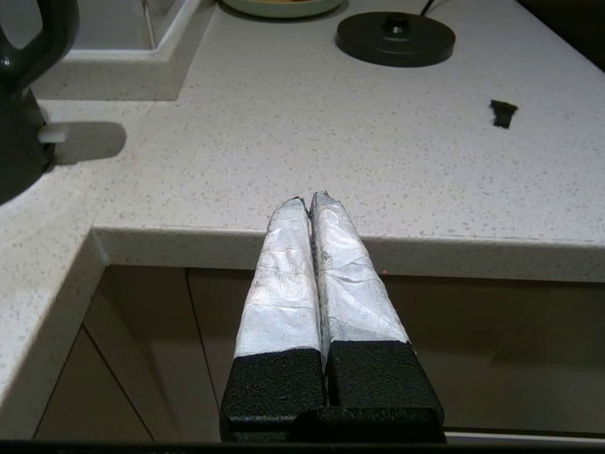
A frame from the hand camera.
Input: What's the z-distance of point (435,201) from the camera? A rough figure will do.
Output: 31 centimetres.
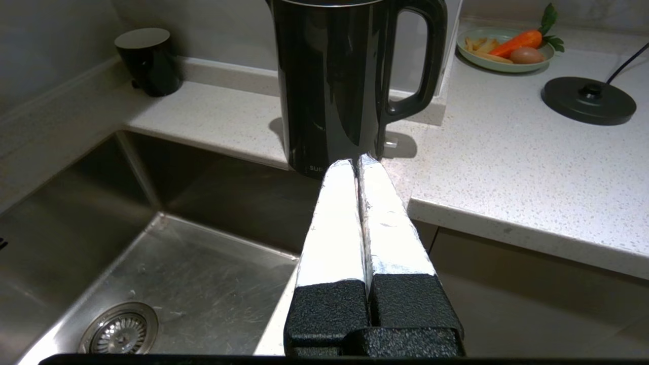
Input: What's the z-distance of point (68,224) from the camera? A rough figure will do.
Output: 51 centimetres.
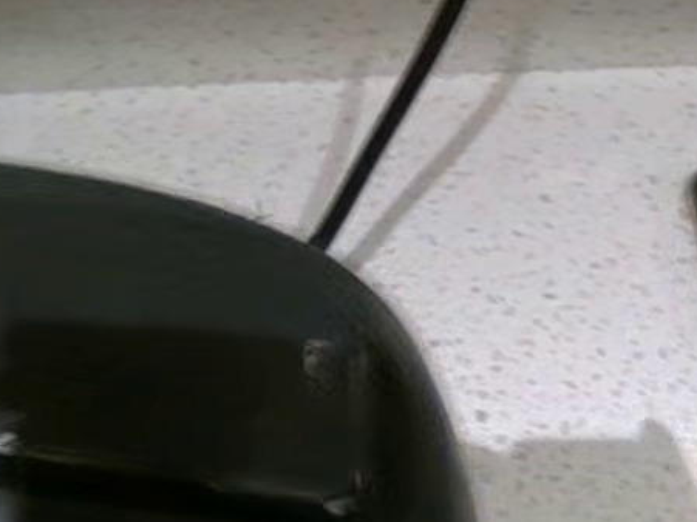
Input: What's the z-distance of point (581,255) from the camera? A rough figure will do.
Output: 35 centimetres.
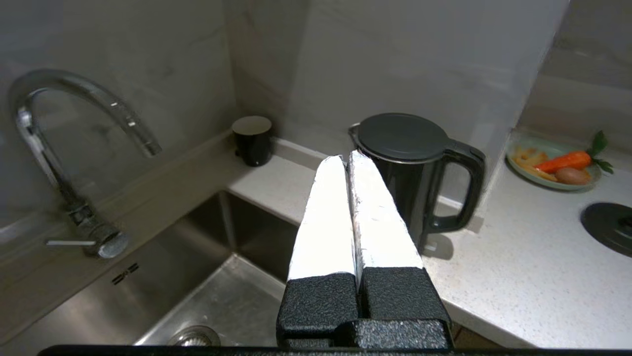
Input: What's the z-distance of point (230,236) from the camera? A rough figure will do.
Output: 79 centimetres.
